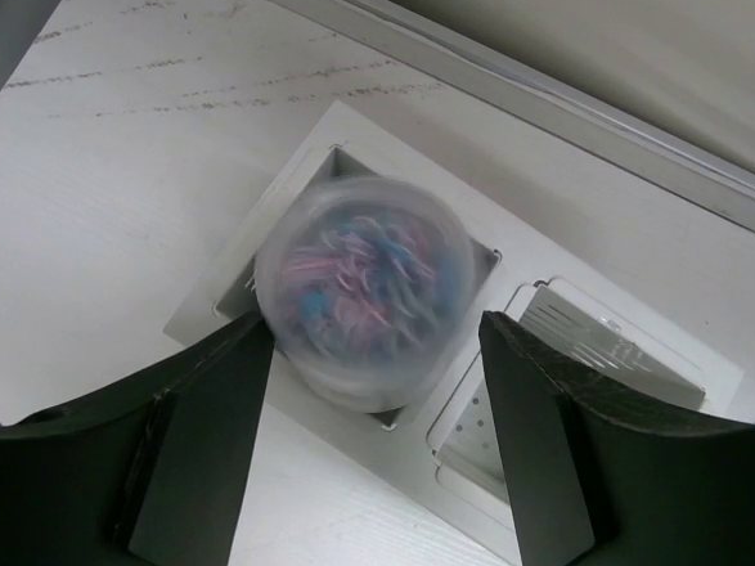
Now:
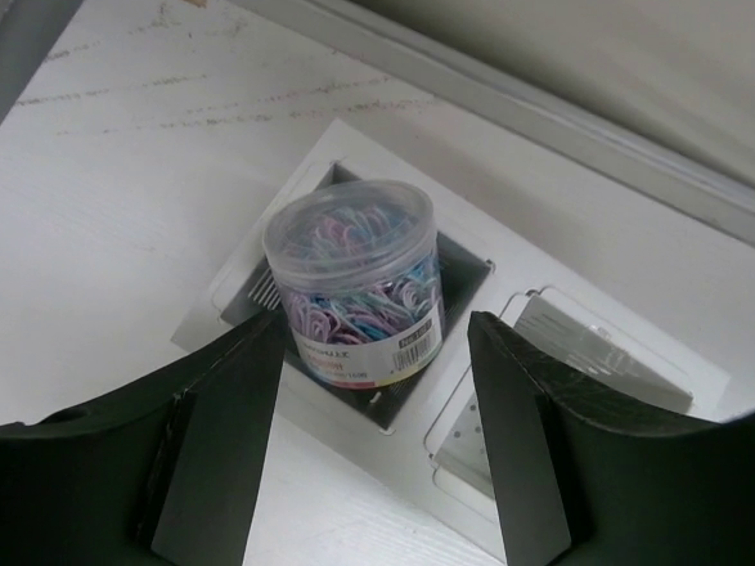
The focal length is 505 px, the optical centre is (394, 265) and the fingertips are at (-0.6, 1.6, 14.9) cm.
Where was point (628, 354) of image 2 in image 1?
[638, 347]
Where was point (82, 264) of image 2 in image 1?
[75, 252]
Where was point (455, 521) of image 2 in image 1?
[458, 519]
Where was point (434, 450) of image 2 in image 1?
[437, 446]
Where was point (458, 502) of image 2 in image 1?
[458, 498]
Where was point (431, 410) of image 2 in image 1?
[435, 406]
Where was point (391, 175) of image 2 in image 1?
[394, 161]
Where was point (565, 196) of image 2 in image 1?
[571, 184]
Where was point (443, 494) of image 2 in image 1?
[444, 490]
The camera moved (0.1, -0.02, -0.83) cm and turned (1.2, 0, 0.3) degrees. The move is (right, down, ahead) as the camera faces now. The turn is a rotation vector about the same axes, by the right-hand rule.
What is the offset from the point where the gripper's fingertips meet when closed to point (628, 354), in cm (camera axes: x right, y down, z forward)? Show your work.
In image 1: (638, 347)
Lens distortion: small, but the point shifts too little to triangulate reliably
Depth by eye ≈ 19.5 cm
Right of the camera = (x − centre x) × depth / focal length = (628 − 394) × 19.5 / 505 = 9.0 cm
Down from the camera = (y − centre y) × depth / focal length = (354 − 265) × 19.5 / 505 = 3.4 cm
From the fingertips = (right, down, depth) − fingertips = (9.0, 3.4, 19.5) − (-0.6, 1.6, 14.9) = (9.6, 1.8, 4.6) cm
Would closing now pinch that exact spot? no
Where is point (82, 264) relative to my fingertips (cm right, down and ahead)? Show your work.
In image 1: (75, 252)
Lens distortion: small
Corrected for the turn = (75, 252) rotated by (-1.2, 0, -0.3) degrees = (75, 264)
Disparity in x = 75 − 82 = -7 px, too small to triangulate
Depth by eye ≈ 31.2 cm
Right of the camera ≈ -19.5 cm
Down from the camera ≈ -0.1 cm
From the fingertips = (right, down, depth) − fingertips = (-19.5, -0.1, 31.2) − (-0.6, 1.6, 14.9) = (-18.9, -1.7, 16.3) cm
Would closing now pinch that exact spot? no
